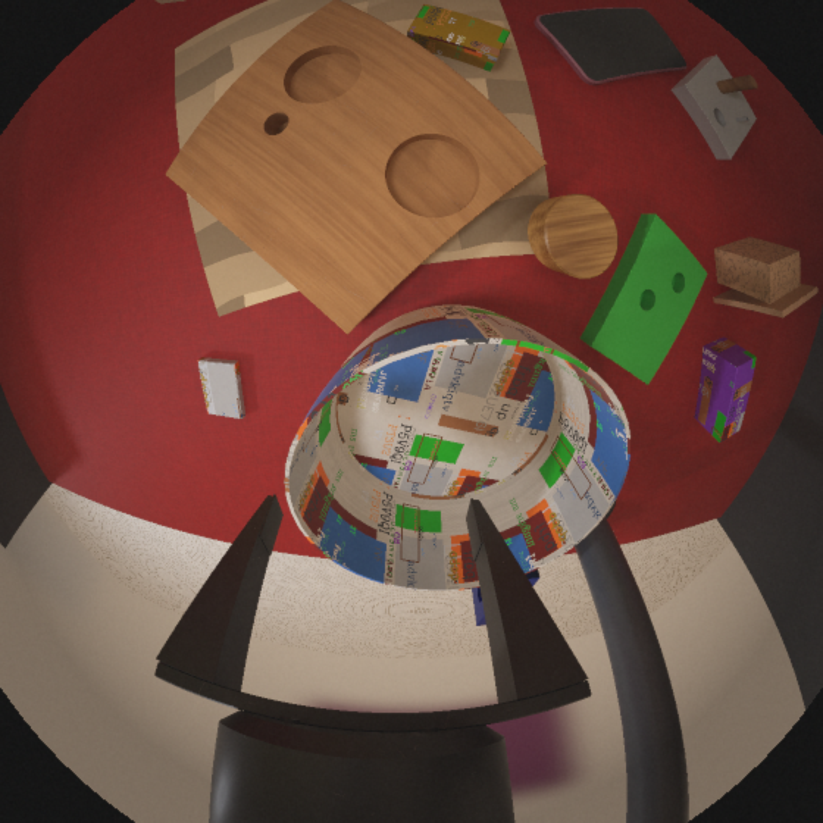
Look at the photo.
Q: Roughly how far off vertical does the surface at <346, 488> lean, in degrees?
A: 6 deg
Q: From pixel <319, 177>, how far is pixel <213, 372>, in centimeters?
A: 17.2 cm
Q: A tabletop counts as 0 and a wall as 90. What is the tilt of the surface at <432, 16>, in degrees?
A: 0 deg
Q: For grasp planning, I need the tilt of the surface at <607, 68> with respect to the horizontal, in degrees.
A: 0 deg
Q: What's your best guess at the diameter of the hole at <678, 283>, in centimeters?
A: 1.8 cm
